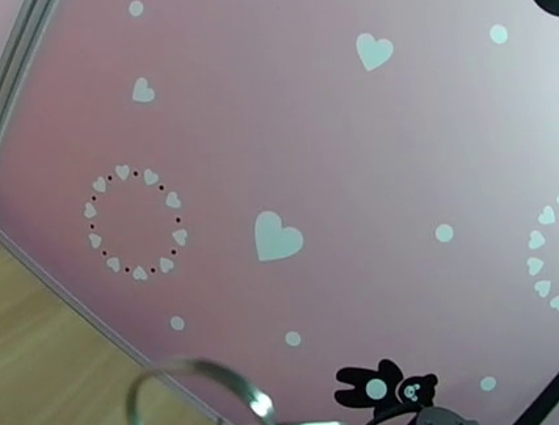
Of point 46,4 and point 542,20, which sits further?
point 46,4

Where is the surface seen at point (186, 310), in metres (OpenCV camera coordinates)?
(-0.133, 0.143, 0.793)

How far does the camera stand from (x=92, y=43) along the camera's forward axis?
0.741 m

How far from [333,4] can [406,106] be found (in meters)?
0.154

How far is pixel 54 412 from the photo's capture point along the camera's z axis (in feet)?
1.897

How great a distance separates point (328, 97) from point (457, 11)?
19.8 cm

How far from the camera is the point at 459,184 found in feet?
2.155

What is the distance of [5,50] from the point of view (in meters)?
0.749

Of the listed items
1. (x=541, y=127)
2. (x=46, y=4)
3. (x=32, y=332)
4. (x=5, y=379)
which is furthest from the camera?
(x=46, y=4)

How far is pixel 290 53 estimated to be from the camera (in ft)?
2.218

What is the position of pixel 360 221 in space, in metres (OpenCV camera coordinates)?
(0.103, 0.011, 0.700)

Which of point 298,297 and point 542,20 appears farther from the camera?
point 298,297

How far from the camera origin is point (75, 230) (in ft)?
2.675

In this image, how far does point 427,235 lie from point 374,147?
0.422 feet

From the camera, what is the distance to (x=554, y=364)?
0.666 meters

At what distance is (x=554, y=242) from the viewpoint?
0.636 meters

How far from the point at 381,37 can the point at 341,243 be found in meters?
0.265
